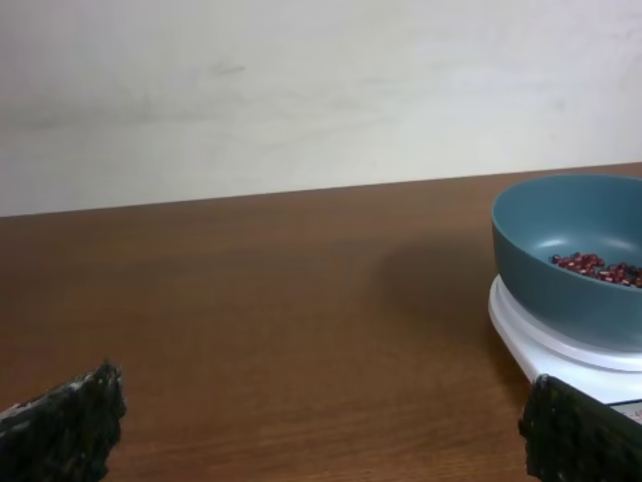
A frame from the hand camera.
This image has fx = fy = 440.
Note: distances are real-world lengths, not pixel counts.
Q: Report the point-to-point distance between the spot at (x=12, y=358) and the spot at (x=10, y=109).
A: roughly 34.5 centimeters
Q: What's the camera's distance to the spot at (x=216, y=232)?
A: roughly 53.5 centimeters
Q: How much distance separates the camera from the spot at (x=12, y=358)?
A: roughly 36.1 centimeters
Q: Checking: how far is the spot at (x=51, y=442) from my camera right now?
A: roughly 7.3 centimeters
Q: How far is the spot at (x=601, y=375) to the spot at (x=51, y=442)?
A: roughly 31.1 centimeters
